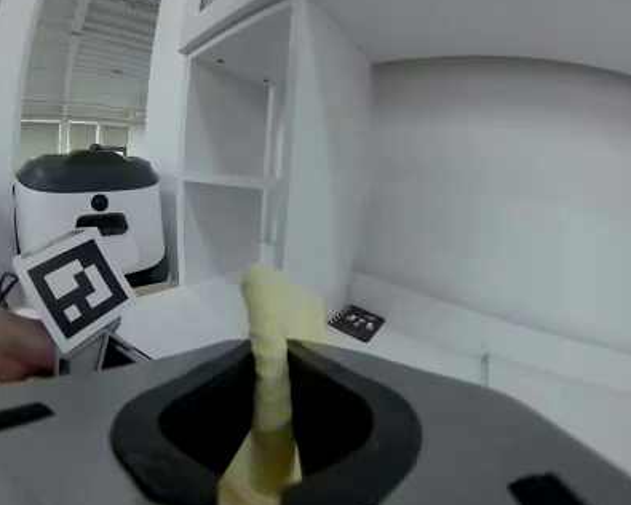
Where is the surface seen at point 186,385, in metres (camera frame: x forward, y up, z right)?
(0.060, -0.040, -0.036)

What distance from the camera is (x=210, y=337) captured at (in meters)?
0.36

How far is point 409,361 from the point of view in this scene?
37.3 centimetres

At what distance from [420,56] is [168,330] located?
2.125ft

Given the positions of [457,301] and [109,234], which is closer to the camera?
[457,301]

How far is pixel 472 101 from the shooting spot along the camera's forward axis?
0.34 m

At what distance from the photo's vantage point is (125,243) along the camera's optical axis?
2.103 ft

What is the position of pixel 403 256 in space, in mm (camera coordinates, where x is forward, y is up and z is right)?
(471, -9, 173)

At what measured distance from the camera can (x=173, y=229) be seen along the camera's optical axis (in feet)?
3.12

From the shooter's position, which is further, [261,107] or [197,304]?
[261,107]

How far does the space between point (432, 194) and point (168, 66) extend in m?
1.37

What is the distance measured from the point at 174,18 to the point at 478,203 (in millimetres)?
1605

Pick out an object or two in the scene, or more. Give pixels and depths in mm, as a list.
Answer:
- cloth (273,350): 96 mm

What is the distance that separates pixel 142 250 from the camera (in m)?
0.70

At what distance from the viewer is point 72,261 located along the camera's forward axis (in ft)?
0.36

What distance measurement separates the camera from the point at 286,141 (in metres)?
0.26

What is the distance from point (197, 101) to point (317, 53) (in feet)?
0.88

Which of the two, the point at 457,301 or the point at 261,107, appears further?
the point at 261,107
